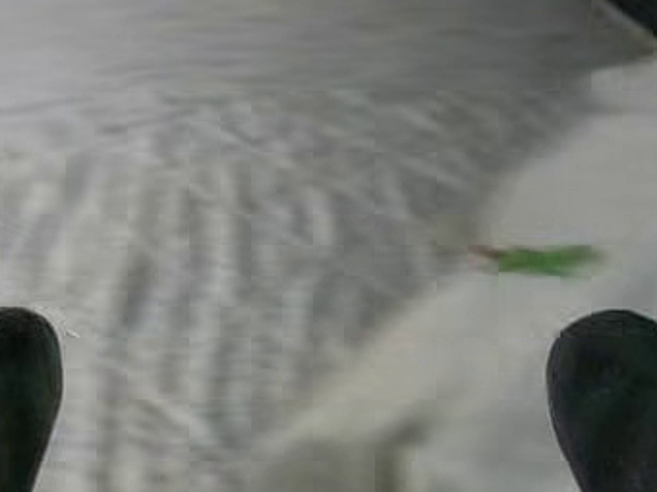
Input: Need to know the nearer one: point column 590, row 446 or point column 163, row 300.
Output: Point column 590, row 446 is the nearer one.
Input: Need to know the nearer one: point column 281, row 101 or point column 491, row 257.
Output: Point column 491, row 257 is the nearer one.
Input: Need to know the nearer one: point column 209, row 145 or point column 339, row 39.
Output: Point column 209, row 145 is the nearer one.
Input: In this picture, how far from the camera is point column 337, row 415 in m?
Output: I'd estimate 0.298 m.
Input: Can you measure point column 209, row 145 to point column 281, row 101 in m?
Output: Best guess: 0.137 m.
